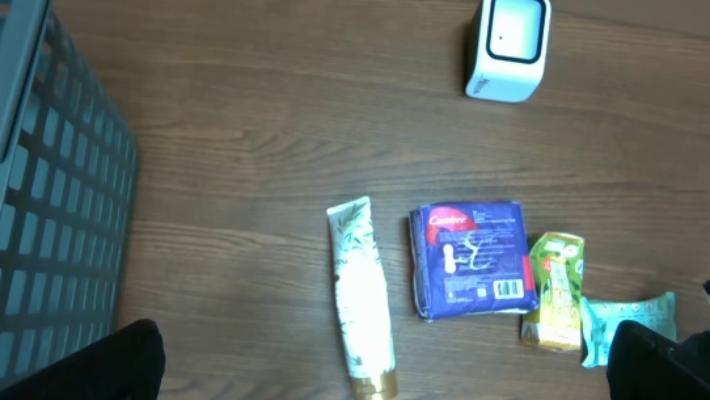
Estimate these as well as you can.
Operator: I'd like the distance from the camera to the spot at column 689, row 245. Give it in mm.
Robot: 549 millimetres
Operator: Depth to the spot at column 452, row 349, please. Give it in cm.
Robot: 48.9 centimetres
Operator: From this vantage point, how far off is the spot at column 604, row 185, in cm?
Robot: 55.8 centimetres
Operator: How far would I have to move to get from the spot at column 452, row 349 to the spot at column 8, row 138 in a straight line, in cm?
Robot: 44.2 centimetres
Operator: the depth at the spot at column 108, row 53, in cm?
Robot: 53.1 centimetres
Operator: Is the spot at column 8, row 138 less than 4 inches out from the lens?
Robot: nope
